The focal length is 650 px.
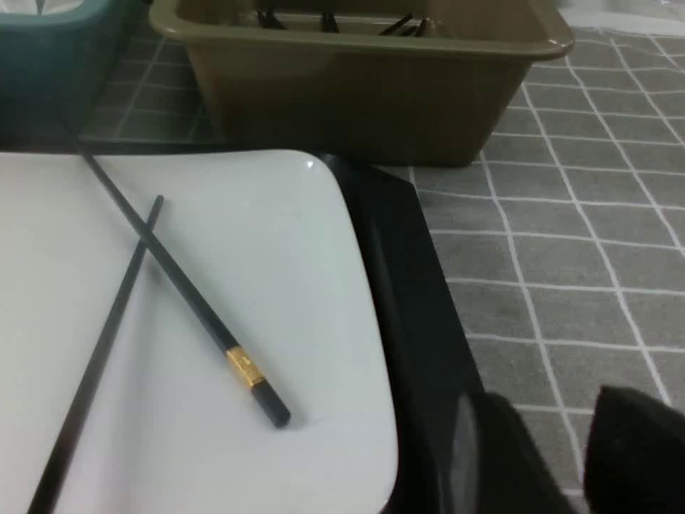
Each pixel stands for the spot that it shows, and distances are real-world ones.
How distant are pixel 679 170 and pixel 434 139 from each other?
16.6 centimetres

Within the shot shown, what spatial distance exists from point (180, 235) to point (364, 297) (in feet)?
0.338

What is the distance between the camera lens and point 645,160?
0.439m

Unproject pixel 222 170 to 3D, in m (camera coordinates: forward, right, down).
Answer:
(0.365, -0.068, -0.049)

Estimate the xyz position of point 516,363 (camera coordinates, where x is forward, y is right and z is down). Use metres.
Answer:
(0.298, 0.079, 0.049)

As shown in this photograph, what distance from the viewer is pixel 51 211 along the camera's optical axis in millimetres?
336

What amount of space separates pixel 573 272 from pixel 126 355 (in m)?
0.230

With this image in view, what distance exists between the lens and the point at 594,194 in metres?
0.405

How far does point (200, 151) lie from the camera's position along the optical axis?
0.384 meters

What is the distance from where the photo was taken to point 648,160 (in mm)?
439

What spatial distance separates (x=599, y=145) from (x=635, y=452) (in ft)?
1.299

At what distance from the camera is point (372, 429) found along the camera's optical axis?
0.800 ft

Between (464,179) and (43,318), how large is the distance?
0.256 metres

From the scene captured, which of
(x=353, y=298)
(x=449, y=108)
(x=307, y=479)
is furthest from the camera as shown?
(x=449, y=108)

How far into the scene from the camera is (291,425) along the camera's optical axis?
9.81 inches

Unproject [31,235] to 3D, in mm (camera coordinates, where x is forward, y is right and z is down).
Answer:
(321, -156, -11)

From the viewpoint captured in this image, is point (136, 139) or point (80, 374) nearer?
point (80, 374)

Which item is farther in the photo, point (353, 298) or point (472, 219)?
point (472, 219)

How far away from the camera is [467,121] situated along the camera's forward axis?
385mm

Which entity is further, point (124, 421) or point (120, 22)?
point (120, 22)

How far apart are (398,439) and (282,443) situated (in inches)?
1.74

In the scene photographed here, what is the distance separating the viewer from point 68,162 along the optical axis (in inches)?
13.95

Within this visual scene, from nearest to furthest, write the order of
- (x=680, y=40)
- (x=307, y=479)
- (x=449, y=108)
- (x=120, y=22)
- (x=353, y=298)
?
1. (x=307, y=479)
2. (x=353, y=298)
3. (x=449, y=108)
4. (x=120, y=22)
5. (x=680, y=40)
